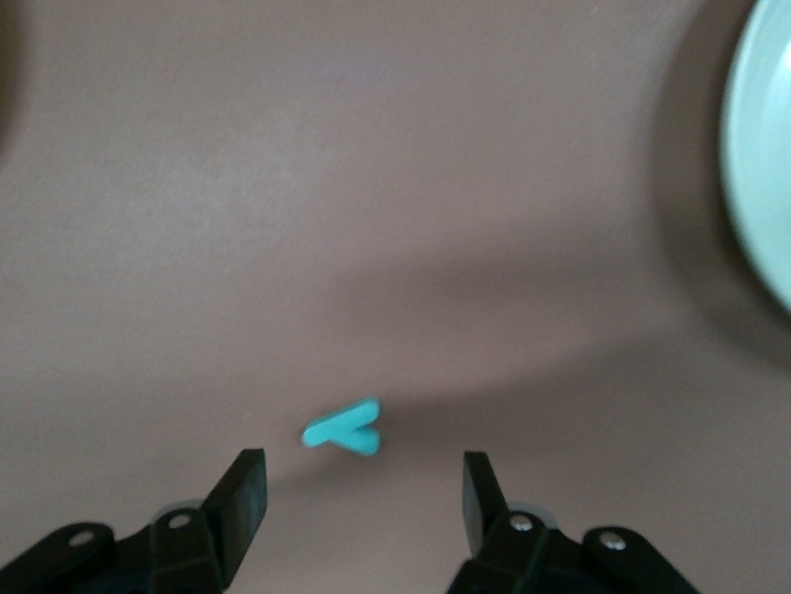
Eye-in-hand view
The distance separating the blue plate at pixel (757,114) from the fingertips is 19.8 cm.
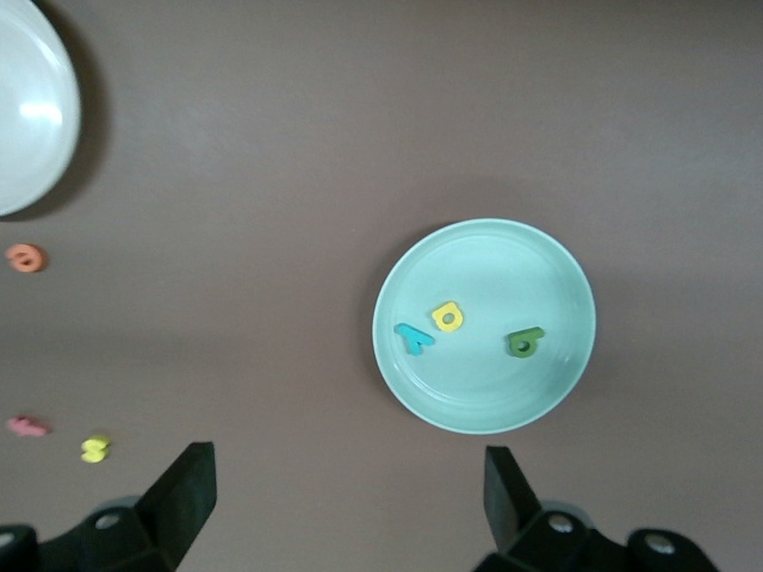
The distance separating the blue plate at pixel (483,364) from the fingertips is 29.3 cm.
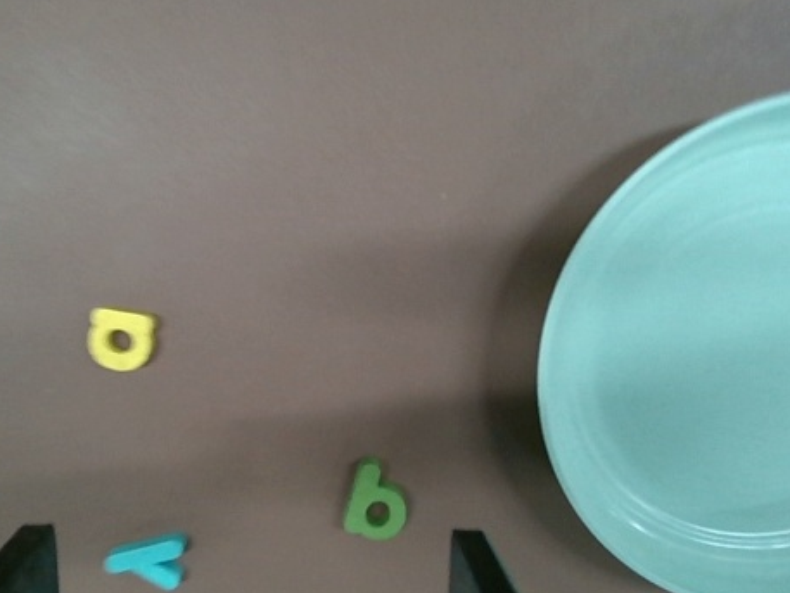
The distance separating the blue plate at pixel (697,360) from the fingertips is 19.8 cm.
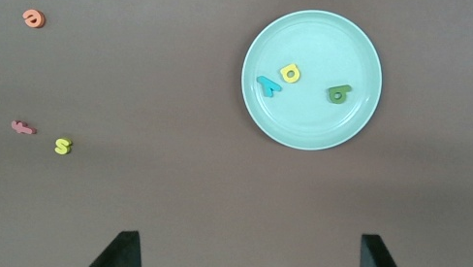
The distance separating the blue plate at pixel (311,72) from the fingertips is 40.5 cm.
